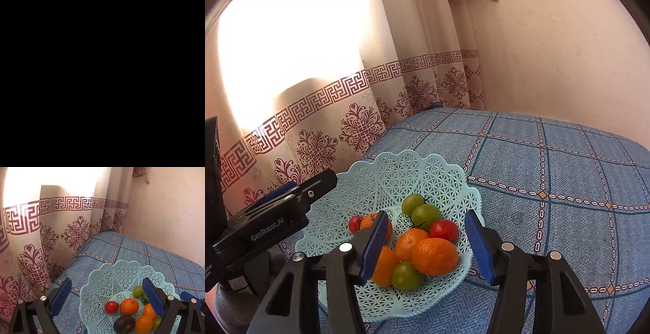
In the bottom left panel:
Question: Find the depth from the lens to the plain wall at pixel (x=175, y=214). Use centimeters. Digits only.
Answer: 77.8

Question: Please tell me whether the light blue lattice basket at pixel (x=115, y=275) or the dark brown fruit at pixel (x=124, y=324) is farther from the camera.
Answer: light blue lattice basket

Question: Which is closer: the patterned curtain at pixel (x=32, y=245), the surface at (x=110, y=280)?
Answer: patterned curtain at pixel (x=32, y=245)

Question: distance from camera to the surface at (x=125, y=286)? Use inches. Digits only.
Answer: 8.4

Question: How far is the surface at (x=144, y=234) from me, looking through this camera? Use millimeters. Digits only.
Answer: 1035

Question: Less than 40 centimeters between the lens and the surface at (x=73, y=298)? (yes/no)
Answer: Yes.

